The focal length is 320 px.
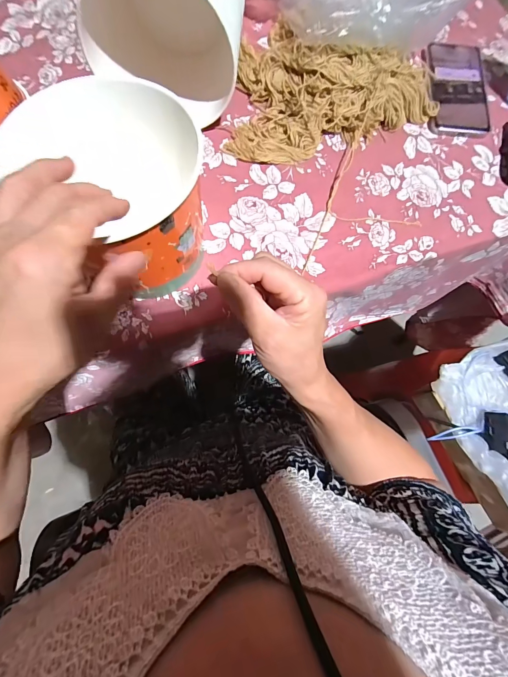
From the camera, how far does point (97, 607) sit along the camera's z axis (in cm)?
16.5

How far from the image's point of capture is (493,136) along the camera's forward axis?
43.8 centimetres

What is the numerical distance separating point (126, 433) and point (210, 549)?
0.41 meters

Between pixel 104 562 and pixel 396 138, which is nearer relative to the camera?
pixel 104 562

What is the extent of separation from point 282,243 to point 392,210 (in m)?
0.15

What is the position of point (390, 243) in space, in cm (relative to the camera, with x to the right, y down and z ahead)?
(16.6, -11.5, 38.5)

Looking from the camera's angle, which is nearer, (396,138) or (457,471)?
(396,138)

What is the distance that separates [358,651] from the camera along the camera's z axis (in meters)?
0.15

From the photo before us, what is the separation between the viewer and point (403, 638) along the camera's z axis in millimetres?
159

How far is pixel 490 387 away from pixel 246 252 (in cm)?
55.3

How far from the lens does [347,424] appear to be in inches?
11.38

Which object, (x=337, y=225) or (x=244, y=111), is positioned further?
(x=244, y=111)

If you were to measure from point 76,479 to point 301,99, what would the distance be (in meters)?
1.21

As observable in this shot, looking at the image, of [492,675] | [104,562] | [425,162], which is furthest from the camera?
[425,162]

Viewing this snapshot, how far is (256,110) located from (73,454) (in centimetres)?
110.6

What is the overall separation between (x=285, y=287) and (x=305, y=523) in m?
0.17

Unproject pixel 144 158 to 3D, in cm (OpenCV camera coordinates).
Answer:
(-8.7, -14.2, 25.0)

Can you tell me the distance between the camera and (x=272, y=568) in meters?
0.18

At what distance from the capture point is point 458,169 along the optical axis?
16.46 inches

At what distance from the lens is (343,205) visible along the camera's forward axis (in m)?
0.40

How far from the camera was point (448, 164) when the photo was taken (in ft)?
1.38

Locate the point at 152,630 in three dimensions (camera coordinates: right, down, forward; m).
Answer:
(-0.049, 0.141, 0.152)

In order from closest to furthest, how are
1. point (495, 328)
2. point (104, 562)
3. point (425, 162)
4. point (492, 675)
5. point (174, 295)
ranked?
1. point (492, 675)
2. point (104, 562)
3. point (174, 295)
4. point (425, 162)
5. point (495, 328)
